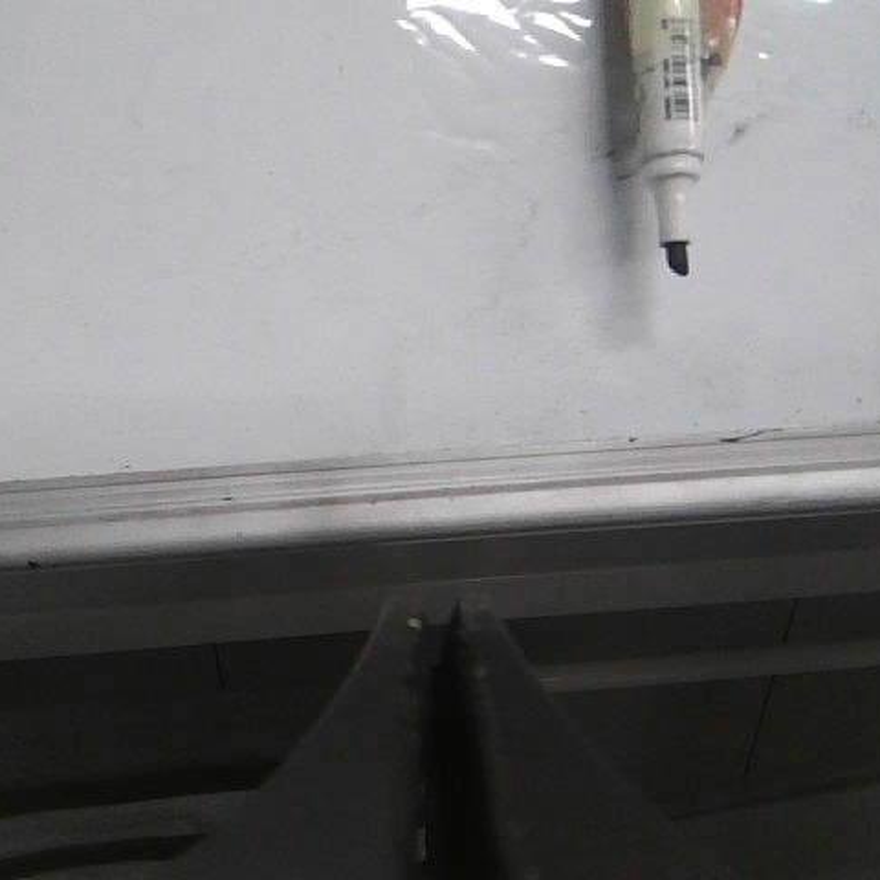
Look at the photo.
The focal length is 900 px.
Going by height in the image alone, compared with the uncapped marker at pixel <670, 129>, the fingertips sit lower.
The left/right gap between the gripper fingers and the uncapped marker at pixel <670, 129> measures 5.7 centimetres to the right.
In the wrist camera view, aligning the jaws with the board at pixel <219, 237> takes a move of 5.0 centimetres to the left and 3.3 centimetres up.
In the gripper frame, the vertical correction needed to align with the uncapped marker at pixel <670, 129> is 5.7 centimetres up.
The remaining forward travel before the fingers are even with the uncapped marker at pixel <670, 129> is 12.4 centimetres.
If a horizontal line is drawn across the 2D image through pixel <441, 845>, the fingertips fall above it.
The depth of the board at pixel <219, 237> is 21.4 centimetres.
